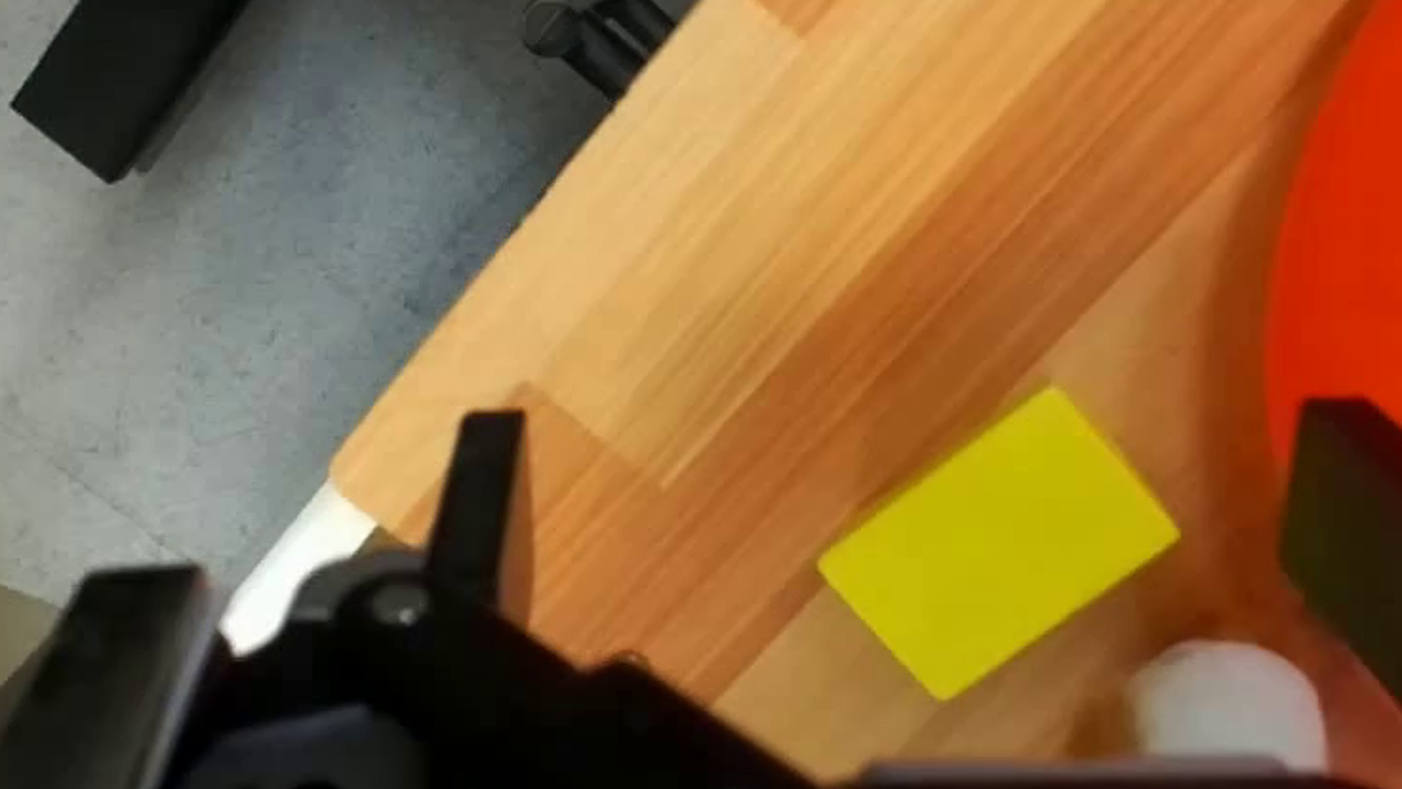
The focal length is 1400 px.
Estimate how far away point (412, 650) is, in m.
0.103
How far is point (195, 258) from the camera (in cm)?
82.9
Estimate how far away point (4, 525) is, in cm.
88.2
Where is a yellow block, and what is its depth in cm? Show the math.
Pixel: (1029, 525)
Opposite edges: (876, 633), (1119, 458)
Size in pixels = √((1119 - 876)² + (633 - 458)²) = 299 px
Actual size ≈ 4.1 cm
Distance from the camera = focal length · actual size / size in pixels = 1400 · 4.1 / 299 = 19.2 cm
